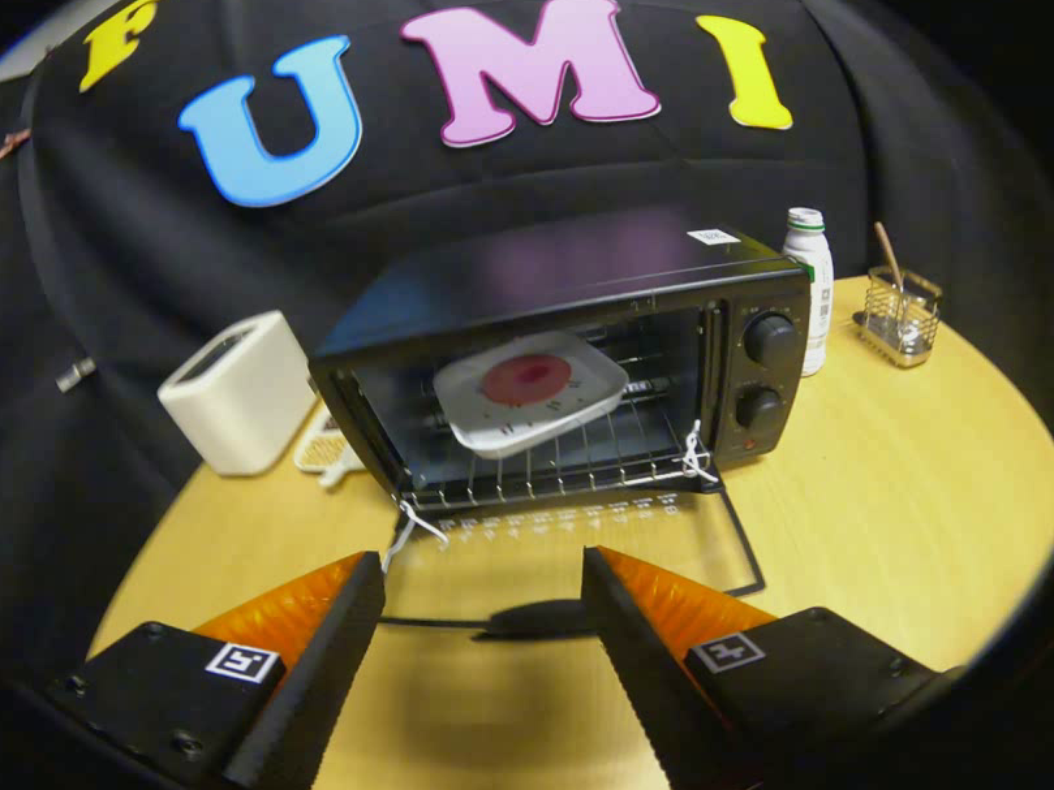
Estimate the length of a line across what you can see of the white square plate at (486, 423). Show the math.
True span: about 14.9 cm
Edge pixels: (447, 422), (611, 359)
Apparent span = sqrt((611 - 447)^2 + (422 - 359)^2) = 176 px
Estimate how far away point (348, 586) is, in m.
0.113
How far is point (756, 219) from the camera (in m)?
0.604
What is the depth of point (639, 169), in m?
0.565
